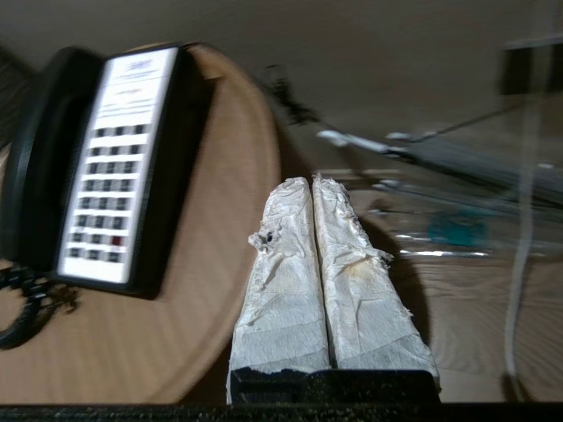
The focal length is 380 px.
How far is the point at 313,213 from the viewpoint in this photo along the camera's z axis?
0.340ft

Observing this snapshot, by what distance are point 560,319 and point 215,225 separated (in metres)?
0.685

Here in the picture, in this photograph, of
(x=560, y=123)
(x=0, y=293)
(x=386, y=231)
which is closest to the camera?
(x=0, y=293)

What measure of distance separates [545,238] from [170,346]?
2.214 feet

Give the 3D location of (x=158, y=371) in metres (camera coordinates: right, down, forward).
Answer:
(-0.088, 0.116, 0.269)

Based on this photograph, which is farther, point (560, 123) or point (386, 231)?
point (386, 231)

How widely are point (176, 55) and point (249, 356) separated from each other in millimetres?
294

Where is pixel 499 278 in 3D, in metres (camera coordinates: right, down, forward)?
(0.414, 0.128, 0.720)

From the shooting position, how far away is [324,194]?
0.106 metres

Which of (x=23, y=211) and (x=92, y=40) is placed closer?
(x=23, y=211)

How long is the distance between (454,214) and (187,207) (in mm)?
530

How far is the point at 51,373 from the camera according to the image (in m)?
0.311

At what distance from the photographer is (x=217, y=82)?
1.073 ft

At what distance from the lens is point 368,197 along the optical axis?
2.883ft

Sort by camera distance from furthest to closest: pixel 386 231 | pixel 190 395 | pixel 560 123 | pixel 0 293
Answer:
pixel 386 231, pixel 560 123, pixel 0 293, pixel 190 395

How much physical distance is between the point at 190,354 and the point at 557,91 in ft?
1.830

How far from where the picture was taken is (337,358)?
0.231ft

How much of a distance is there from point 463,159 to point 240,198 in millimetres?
479

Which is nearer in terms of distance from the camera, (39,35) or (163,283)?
(163,283)

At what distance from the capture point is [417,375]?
2.55 inches

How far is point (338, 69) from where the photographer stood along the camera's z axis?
0.544 metres

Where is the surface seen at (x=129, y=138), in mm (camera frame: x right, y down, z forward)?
(-122, -58, 301)

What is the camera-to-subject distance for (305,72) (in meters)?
0.561
